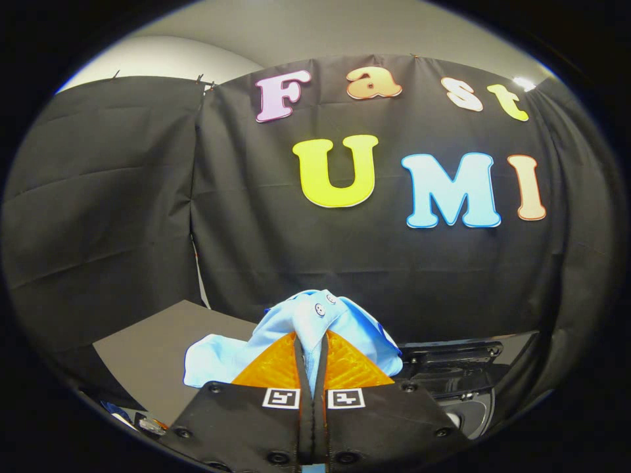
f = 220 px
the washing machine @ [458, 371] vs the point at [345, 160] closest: the washing machine @ [458, 371]
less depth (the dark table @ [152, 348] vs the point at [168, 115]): the dark table @ [152, 348]
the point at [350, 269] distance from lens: 80.5 centimetres
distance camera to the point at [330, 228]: 81.1 centimetres
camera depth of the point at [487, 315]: 61.5 centimetres
